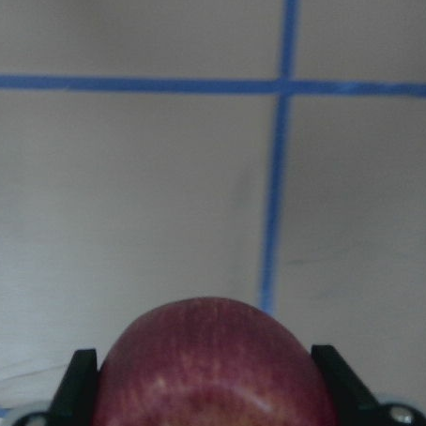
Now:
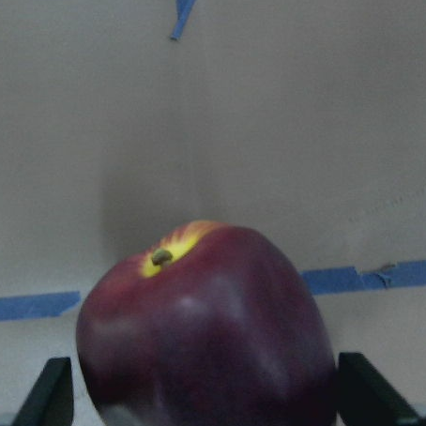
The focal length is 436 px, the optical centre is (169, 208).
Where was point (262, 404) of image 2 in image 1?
out of view
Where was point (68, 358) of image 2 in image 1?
on the gripper
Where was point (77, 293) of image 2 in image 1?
out of view
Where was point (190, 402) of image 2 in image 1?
out of view
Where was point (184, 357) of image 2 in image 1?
out of view
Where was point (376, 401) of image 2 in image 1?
on the gripper
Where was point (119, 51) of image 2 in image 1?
out of view
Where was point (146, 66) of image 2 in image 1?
out of view
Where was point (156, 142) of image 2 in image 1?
out of view
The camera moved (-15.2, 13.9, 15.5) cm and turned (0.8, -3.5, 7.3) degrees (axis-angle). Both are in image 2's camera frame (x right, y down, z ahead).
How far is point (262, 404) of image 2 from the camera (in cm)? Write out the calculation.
Same point in image 1: out of view, so can't triangulate
Depth by eye ≈ 12.1 cm
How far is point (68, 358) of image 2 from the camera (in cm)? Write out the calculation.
Same point in image 1: it moves with the camera, so can't triangulate
Depth by eye ≈ 14.4 cm
